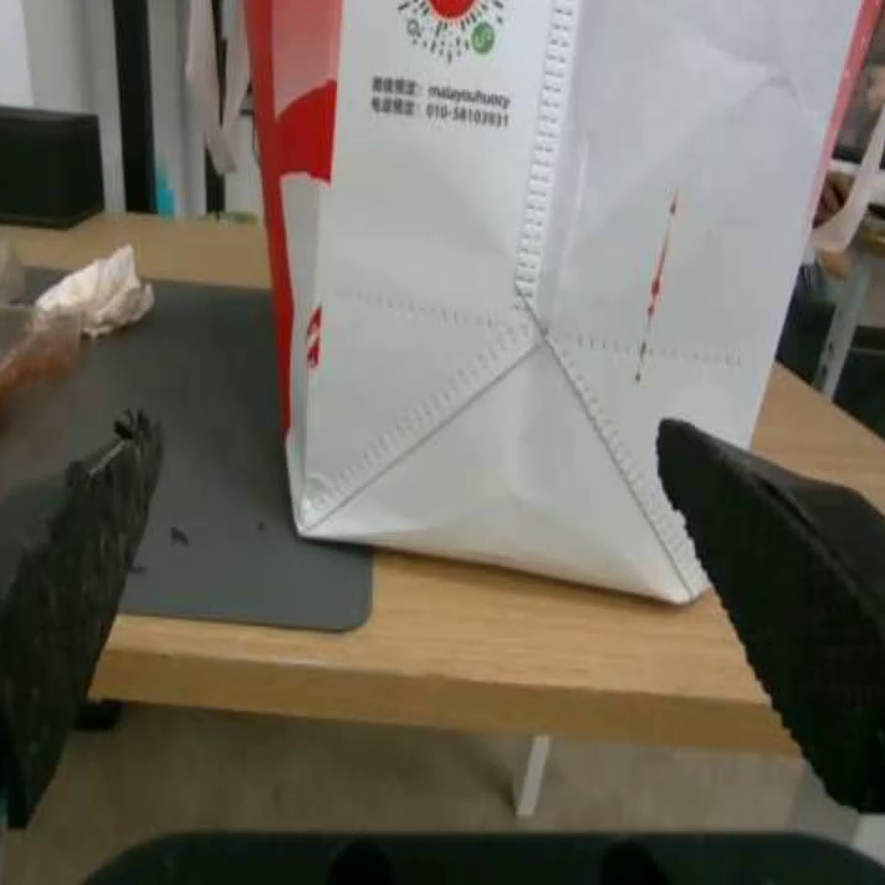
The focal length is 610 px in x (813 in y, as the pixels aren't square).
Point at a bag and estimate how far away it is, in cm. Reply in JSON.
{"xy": [538, 199], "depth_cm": 24.5}
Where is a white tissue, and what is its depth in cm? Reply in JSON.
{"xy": [103, 292], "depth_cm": 49.2}
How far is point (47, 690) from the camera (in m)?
0.08
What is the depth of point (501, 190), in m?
0.25
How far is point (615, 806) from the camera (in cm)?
114.0
